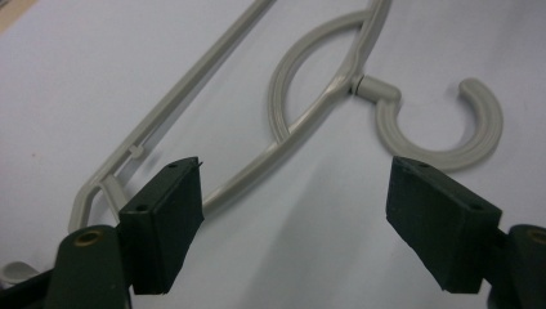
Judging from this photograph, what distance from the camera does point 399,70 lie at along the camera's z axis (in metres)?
0.185

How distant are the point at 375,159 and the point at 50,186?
0.220 m

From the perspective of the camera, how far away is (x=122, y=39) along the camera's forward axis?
249mm

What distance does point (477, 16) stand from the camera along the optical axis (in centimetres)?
19.1

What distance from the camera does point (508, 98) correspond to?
16.4cm

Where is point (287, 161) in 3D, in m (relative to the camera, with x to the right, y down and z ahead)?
(0.009, 0.004, 0.173)

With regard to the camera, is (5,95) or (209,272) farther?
(5,95)

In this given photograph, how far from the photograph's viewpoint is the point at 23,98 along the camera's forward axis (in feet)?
0.786

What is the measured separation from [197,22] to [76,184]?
0.527 feet

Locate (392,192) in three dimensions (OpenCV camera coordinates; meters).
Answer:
(0.042, 0.013, 0.098)

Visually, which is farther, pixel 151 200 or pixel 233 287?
pixel 233 287

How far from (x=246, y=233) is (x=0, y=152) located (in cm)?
21.2

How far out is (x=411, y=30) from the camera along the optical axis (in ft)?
0.646

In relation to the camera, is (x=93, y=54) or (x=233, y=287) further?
(x=93, y=54)

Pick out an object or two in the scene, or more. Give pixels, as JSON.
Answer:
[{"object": "hanger", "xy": [309, 110]}]

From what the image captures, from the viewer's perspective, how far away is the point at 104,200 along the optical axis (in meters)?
0.183

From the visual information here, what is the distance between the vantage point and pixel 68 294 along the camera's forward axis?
49mm

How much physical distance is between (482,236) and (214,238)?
0.129 metres
